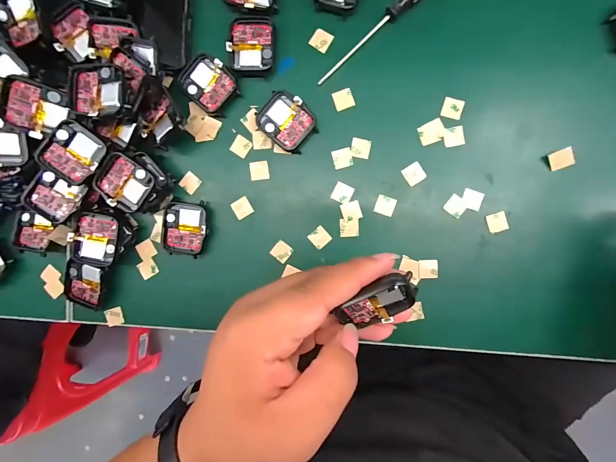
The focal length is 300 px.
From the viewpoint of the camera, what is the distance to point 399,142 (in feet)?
0.82

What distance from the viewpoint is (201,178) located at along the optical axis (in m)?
0.26

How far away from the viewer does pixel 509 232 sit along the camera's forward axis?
249mm

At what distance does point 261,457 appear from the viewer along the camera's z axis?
136 mm

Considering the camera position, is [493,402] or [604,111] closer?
[604,111]

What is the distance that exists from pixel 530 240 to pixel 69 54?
403 millimetres

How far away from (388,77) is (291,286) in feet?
0.63

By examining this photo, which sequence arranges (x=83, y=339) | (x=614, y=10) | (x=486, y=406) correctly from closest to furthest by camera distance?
(x=614, y=10), (x=486, y=406), (x=83, y=339)

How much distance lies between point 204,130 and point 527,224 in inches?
11.02

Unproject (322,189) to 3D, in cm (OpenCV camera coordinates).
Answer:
(1.2, -3.5, 25.6)

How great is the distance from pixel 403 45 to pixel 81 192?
285 mm

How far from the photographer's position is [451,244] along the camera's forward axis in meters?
0.25

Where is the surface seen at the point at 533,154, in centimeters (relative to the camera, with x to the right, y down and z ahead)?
(18.4, -6.2, 24.6)

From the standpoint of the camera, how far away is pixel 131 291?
0.27m

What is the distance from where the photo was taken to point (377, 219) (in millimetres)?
255

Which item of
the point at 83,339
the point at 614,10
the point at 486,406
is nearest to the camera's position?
the point at 614,10

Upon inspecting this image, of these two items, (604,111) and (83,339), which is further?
(83,339)

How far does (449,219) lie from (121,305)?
0.970 ft

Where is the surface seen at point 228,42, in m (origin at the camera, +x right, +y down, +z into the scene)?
(-0.063, -0.150, 0.242)

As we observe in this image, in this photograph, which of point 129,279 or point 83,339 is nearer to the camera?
point 129,279

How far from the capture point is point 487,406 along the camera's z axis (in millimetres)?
320

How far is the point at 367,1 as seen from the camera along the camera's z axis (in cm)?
24.0

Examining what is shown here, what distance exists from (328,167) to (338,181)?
1.5 cm
